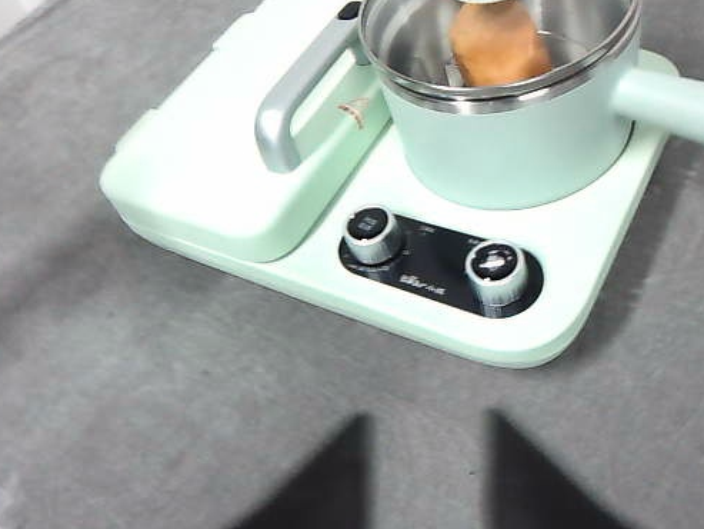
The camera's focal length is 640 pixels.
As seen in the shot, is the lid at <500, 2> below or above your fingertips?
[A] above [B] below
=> [A]
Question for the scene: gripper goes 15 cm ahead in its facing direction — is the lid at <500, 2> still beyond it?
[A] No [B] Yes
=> [B]
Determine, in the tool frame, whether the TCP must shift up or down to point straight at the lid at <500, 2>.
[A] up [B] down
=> [A]
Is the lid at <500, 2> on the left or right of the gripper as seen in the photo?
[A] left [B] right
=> [B]
